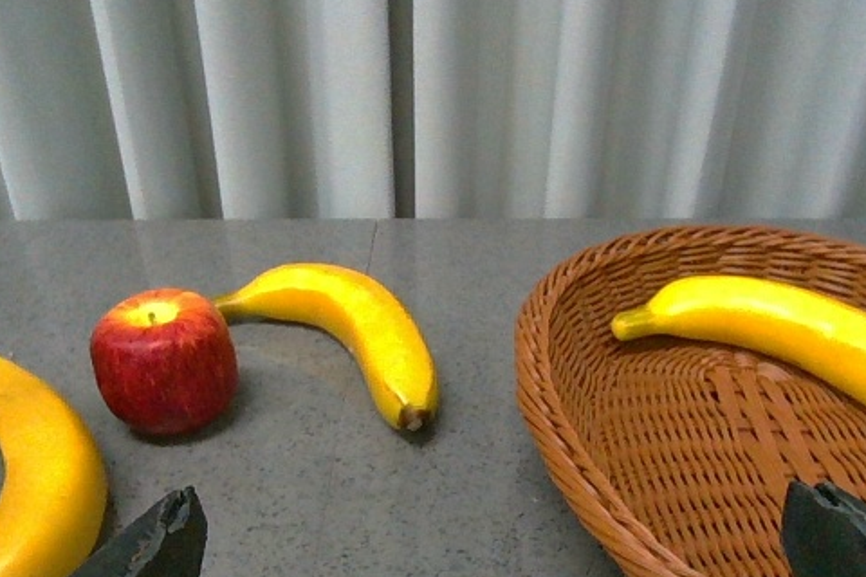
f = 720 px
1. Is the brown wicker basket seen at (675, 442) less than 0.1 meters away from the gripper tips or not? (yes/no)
no
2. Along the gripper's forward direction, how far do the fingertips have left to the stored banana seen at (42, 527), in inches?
4.6 inches
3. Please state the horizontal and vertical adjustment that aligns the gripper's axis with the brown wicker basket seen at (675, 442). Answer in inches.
4.5 inches to the right / 5.6 inches down
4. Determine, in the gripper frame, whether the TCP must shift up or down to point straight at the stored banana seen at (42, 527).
down
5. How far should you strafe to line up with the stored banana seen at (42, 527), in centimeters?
14.6 centimeters to the left
